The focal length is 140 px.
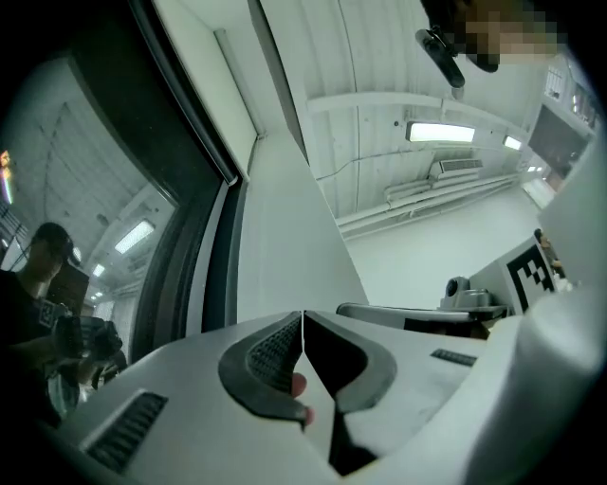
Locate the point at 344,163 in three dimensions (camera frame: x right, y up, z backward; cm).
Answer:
(48.0, 90.9, -149.7)

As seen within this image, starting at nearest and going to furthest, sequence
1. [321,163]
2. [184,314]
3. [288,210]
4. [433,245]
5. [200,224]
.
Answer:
[184,314]
[200,224]
[288,210]
[321,163]
[433,245]

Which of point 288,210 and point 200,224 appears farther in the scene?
point 288,210

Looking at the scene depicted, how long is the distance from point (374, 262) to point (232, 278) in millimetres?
2115

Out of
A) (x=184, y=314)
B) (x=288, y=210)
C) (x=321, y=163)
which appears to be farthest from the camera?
(x=321, y=163)

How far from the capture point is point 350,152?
4.551 ft

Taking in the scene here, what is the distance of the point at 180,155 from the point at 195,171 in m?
0.054

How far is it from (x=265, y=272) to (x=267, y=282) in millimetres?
24

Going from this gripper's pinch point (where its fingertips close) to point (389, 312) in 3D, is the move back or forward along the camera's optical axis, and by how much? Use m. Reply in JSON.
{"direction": "back", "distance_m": 0.021}

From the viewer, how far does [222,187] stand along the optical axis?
37.0cm

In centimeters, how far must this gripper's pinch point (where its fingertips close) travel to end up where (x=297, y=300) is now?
13.7

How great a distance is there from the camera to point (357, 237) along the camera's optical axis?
85.35 inches

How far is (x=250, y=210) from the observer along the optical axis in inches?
15.70

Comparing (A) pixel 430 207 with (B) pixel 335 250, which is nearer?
(B) pixel 335 250

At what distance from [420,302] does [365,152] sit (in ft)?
6.825

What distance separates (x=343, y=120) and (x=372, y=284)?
2.023 m

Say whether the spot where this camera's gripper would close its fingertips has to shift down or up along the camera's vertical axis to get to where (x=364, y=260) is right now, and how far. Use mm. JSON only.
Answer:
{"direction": "down", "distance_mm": 232}

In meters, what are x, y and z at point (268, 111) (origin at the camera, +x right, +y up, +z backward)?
(-0.224, 0.862, -0.734)

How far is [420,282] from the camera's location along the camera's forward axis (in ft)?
5.501

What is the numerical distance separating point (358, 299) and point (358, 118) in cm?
163.6

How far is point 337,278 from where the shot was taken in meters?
0.235

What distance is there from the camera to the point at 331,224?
0.297 metres

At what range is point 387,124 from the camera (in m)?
1.144

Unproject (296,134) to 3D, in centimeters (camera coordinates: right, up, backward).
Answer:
(-5.9, 96.4, -109.7)

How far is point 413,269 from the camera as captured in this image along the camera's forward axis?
1784 millimetres

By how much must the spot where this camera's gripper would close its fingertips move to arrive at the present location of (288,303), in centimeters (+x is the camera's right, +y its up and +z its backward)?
(-3.3, -5.5, -12.8)

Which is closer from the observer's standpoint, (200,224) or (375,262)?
(200,224)
